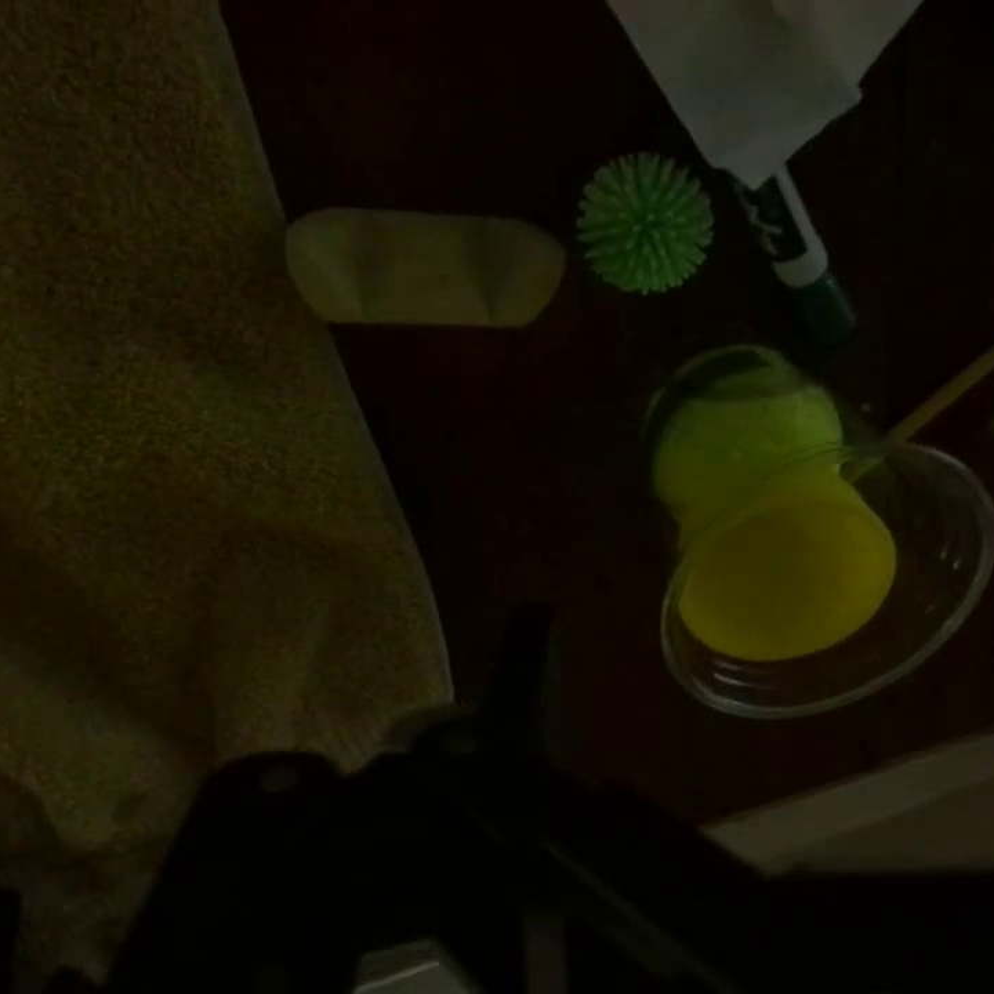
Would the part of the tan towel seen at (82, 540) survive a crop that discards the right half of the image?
yes
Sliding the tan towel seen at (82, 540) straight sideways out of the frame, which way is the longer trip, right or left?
right
